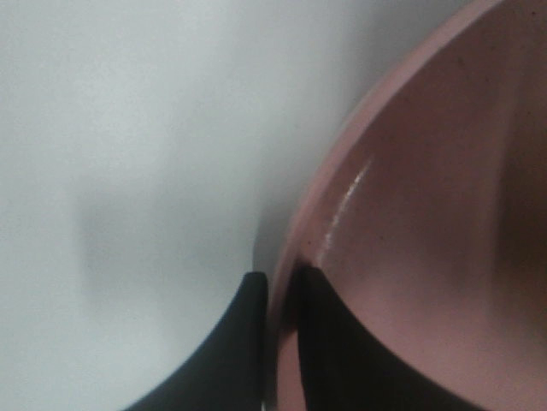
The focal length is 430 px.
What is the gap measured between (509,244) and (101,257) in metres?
0.115

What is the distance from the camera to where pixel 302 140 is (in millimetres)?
111

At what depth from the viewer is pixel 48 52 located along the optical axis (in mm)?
101

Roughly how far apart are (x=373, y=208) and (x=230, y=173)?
0.130ft

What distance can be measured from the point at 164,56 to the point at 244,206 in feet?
0.141

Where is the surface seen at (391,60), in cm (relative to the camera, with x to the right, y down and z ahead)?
(2.9, -3.2, 10.6)

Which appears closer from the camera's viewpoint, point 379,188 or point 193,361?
point 193,361

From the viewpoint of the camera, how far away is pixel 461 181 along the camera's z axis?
0.115 m

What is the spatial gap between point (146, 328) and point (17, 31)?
85mm

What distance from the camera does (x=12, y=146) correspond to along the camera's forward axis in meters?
0.107

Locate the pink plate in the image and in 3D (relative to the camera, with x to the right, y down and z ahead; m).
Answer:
(427, 214), at (0.042, 0.007, 0.117)

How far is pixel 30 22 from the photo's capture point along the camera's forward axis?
99 millimetres

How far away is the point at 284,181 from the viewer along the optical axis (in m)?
0.115

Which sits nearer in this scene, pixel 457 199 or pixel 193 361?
pixel 193 361

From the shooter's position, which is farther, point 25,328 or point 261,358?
point 25,328

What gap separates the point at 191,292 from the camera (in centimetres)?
12.4

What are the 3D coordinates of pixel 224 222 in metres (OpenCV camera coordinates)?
(-0.014, 0.009, 0.118)

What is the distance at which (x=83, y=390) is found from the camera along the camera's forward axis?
13.3 cm
